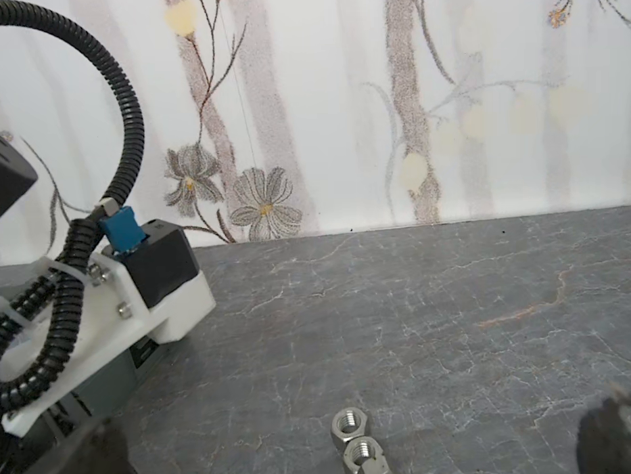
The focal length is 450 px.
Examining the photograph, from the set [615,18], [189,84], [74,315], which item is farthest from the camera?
[189,84]

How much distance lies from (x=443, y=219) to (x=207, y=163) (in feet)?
1.03

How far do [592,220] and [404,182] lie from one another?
214 millimetres

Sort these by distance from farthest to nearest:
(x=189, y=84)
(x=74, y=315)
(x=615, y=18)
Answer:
(x=189, y=84) > (x=615, y=18) > (x=74, y=315)

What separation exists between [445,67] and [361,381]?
13.17 inches

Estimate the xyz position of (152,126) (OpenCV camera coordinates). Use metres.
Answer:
(-0.211, -0.139, 0.599)

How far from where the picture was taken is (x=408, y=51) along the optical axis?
1.648 ft

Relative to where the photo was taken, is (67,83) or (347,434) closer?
(347,434)

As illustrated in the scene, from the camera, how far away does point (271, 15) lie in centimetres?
51.1

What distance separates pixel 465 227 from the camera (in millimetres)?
539

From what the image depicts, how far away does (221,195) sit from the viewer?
24.56 inches

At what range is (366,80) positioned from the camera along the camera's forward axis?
20.64 inches

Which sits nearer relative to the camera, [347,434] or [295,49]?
[347,434]

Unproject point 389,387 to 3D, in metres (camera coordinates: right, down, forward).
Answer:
(0.059, 0.105, 0.363)

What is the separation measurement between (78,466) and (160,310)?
0.12m

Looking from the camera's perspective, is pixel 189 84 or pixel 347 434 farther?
pixel 189 84

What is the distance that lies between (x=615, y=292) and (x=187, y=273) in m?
0.36

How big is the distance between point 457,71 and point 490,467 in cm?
37.9

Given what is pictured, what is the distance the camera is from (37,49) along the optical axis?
0.58 meters

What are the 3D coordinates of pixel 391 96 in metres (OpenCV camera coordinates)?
(0.093, -0.158, 0.526)

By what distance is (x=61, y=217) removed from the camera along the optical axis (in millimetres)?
679

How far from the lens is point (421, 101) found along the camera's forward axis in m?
0.52

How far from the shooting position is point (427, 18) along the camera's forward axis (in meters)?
0.48
